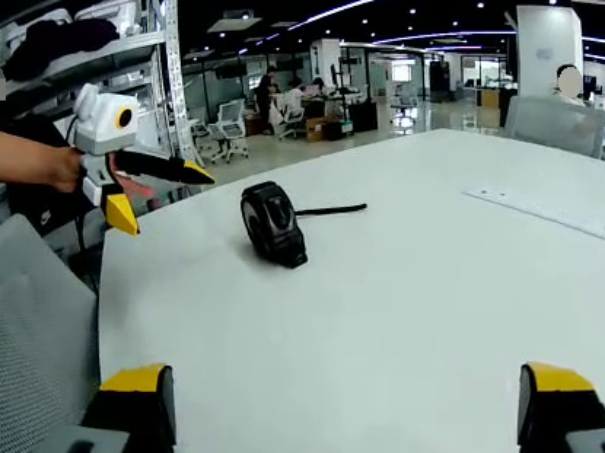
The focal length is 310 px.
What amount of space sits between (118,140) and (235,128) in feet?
14.963

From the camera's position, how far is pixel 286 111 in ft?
16.828

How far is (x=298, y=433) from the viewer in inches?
6.80

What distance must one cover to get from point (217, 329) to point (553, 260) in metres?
0.380

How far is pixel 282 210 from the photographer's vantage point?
1.161ft

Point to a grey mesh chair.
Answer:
(2,361)

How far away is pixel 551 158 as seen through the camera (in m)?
0.635

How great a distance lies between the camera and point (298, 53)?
574.5cm

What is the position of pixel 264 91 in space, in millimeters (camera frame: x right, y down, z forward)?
(-792, -2581, 5499)

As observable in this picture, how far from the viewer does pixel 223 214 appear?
54.3 centimetres

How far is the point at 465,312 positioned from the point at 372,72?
6.089 metres

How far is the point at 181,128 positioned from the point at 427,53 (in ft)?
19.036

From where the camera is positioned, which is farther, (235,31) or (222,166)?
(235,31)

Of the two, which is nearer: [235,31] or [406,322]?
[406,322]

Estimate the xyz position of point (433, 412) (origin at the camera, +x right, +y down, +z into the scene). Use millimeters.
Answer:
(83, 127, 166)

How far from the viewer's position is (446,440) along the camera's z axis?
0.473 feet

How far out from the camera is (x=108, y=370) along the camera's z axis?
9.17 inches

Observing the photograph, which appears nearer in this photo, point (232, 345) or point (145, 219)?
point (232, 345)

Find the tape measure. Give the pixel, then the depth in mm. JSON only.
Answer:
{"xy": [273, 222], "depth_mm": 351}
